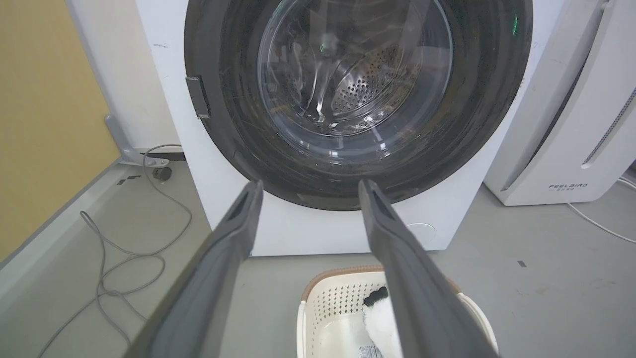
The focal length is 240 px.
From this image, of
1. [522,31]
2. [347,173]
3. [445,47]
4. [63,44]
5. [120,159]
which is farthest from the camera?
[120,159]

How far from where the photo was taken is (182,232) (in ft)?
2.501

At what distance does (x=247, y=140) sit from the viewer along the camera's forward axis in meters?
0.417

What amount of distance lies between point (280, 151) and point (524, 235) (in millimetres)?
803

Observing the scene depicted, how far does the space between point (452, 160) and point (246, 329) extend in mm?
552

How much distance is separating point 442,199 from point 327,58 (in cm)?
39.2

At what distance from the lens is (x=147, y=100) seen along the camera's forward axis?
3.014 feet

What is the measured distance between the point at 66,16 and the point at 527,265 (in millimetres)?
1563

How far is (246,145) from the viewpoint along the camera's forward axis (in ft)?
1.375

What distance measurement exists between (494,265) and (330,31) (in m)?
0.727

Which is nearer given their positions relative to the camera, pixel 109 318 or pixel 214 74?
pixel 214 74

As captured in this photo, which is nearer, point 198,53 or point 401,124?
point 198,53

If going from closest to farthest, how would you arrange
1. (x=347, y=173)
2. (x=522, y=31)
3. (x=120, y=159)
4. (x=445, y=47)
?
(x=522, y=31)
(x=445, y=47)
(x=347, y=173)
(x=120, y=159)

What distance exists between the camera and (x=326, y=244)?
2.051 feet

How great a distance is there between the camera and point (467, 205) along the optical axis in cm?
55.5

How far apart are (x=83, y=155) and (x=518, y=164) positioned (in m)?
1.455

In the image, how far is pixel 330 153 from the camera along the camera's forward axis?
0.490 m

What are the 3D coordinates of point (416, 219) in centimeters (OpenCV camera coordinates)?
(24.5, 11.2, 57.7)

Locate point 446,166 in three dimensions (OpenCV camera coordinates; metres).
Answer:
(0.241, -0.010, 0.437)

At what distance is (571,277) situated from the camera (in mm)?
606

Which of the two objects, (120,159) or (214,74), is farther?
(120,159)

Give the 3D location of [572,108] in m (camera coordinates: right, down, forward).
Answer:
(0.663, -0.164, 0.580)

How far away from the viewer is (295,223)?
57.1 centimetres
